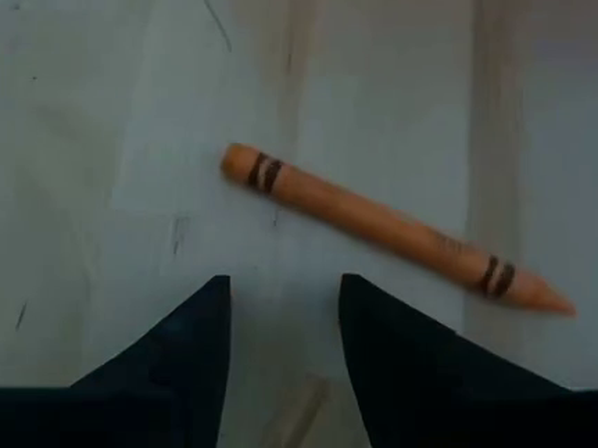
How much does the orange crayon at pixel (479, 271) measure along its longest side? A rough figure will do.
Roughly 0.09 meters
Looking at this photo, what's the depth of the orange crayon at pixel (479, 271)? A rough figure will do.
Roughly 0.10 meters
